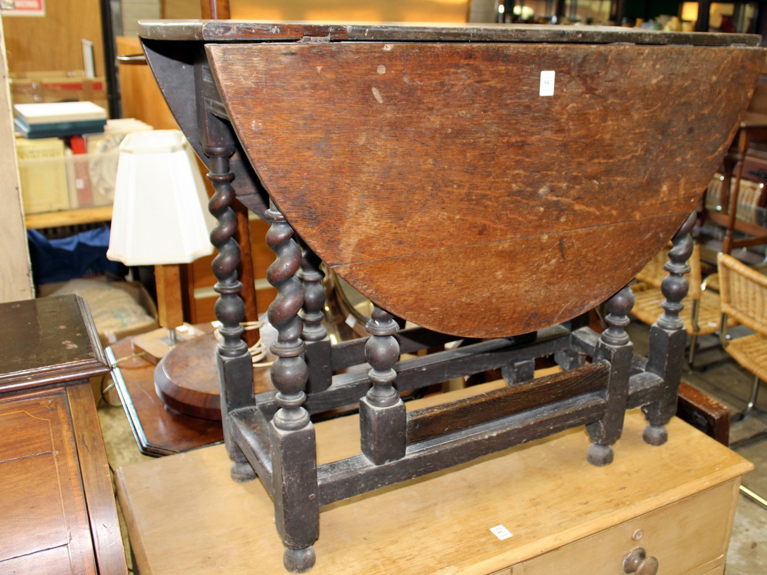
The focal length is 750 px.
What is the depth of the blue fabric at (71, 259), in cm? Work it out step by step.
Opposite edges: (33, 276), (127, 267)
Real size ≈ 36.5 cm
Size in the image = √((127 − 33)² + (276 − 267)²) = 94 px
Distance = focal length × real size / size in the image = 750 × 36.5 / 94 = 291.2 cm
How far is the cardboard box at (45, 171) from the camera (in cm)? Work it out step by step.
Opposite edges: (39, 138), (47, 212)
Real size ≈ 24.5 cm
Size in the image = √((47 − 39)² + (212 − 138)²) = 74 px
Distance = focal length × real size / size in the image = 750 × 24.5 / 74 = 248.3 cm
